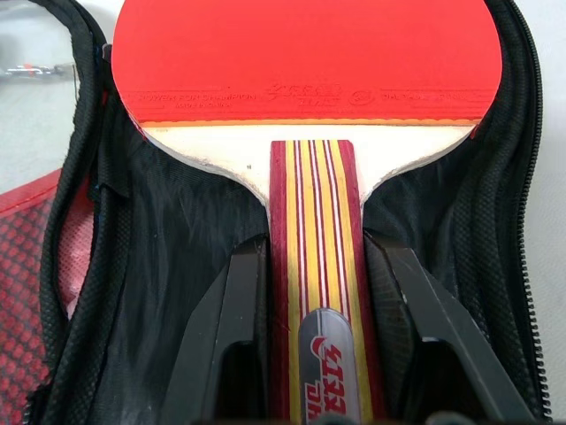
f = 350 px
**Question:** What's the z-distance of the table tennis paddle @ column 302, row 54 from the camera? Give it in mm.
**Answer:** 121 mm

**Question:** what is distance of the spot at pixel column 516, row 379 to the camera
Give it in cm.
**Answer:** 9.1 cm

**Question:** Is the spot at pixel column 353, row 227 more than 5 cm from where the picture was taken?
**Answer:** yes

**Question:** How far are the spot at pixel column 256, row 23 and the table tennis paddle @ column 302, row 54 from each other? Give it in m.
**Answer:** 0.021 m

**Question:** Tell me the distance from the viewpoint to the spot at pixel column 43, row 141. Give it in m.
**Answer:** 0.141 m

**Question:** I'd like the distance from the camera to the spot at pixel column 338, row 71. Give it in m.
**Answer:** 0.119 m

